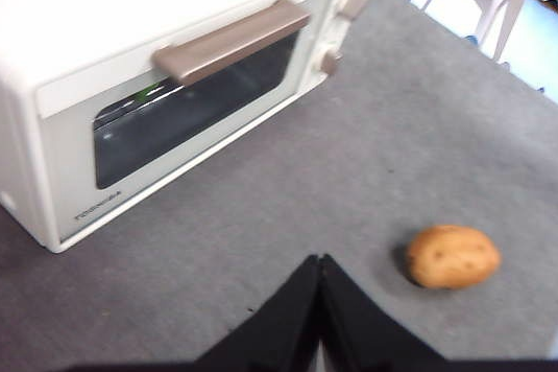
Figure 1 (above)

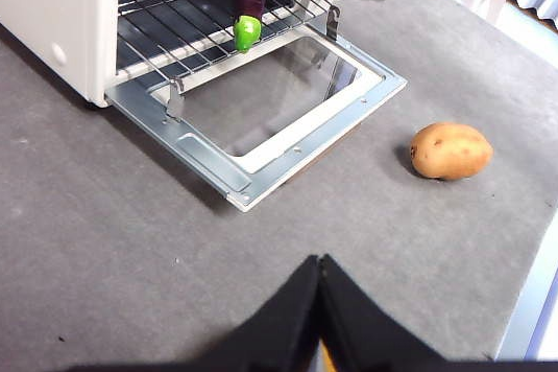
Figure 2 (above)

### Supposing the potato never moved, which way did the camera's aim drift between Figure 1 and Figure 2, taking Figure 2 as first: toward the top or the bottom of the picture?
the top

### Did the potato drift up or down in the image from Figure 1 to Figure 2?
up

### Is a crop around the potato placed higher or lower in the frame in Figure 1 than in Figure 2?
lower

